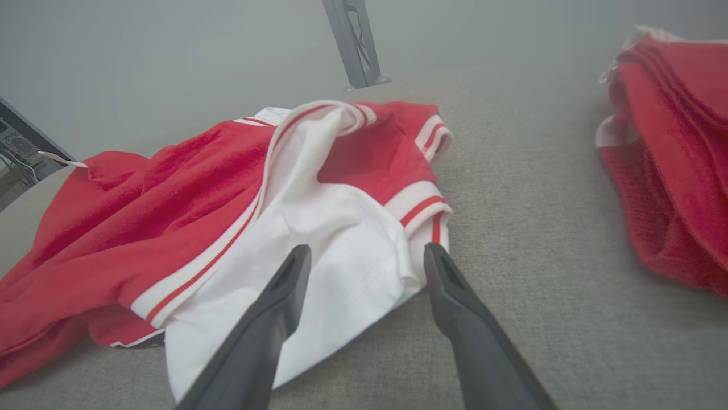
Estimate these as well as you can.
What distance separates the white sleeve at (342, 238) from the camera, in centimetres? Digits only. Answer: 11.2
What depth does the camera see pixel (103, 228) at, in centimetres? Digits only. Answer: 18.6
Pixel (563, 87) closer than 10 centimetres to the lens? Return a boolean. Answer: False
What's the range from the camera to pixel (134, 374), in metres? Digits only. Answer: 0.142
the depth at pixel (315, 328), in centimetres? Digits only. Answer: 10.7
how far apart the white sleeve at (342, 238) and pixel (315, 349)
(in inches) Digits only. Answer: 1.6
